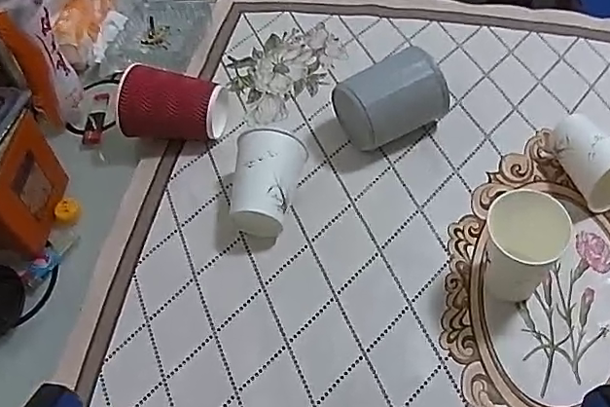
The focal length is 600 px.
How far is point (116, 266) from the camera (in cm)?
58.0
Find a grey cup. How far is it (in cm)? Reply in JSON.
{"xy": [389, 110], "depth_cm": 59.6}
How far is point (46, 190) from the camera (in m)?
0.606
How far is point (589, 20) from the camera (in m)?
0.767
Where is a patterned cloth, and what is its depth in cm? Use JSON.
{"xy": [324, 381], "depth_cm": 49.8}
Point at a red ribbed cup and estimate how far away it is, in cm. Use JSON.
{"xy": [168, 115], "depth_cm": 62.6}
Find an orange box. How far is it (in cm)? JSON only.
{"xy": [3, 194], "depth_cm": 52.3}
